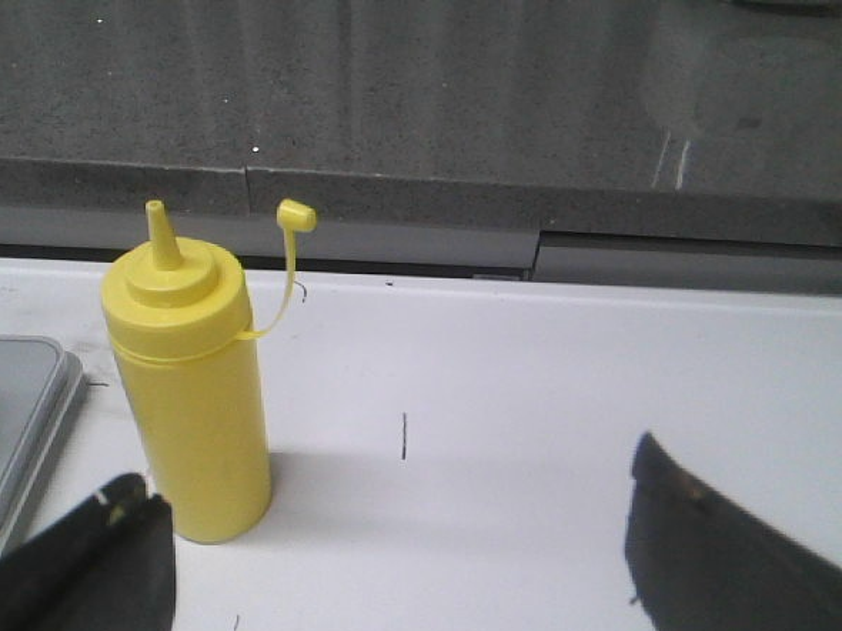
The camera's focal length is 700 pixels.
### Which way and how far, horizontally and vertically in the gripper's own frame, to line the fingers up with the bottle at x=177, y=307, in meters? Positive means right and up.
[-0.088, -0.023]

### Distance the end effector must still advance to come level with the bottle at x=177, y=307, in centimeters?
17.4

